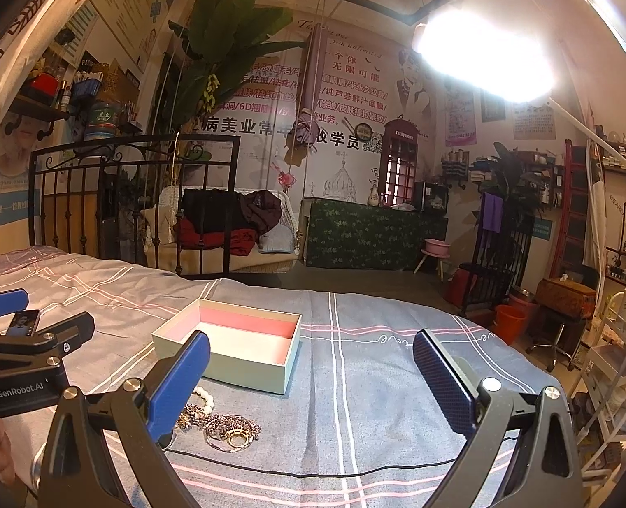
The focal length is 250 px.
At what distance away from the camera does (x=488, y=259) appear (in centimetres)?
197.4

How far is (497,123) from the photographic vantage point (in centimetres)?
217.8

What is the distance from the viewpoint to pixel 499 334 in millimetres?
1584

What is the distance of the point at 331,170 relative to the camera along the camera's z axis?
2.996 metres

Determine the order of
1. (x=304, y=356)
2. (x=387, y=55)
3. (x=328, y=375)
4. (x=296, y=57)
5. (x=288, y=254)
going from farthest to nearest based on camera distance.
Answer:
(x=387, y=55) → (x=296, y=57) → (x=288, y=254) → (x=304, y=356) → (x=328, y=375)

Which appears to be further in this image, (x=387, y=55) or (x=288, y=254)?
(x=387, y=55)

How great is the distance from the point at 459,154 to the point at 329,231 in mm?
2162

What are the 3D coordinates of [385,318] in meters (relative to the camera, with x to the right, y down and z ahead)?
(0.162, 0.144, 0.541)

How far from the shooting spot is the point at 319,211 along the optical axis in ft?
8.626

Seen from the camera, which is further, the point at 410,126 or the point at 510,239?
the point at 410,126

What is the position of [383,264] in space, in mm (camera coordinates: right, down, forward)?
(840, 120, 2932)

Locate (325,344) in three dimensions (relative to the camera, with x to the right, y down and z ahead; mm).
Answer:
(22, 160, 428)

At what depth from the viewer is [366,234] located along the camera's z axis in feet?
9.214

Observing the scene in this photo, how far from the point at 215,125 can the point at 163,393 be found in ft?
10.044

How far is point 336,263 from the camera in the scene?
277.8 cm

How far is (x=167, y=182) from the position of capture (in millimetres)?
2039

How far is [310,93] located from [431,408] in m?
3.004

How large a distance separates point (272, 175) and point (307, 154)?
1.627 feet

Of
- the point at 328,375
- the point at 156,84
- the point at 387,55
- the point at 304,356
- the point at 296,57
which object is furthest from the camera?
the point at 387,55

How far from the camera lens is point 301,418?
25.3cm

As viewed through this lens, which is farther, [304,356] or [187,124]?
[187,124]

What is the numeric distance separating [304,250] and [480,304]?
1881mm

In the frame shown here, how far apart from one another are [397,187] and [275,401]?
3.344 metres
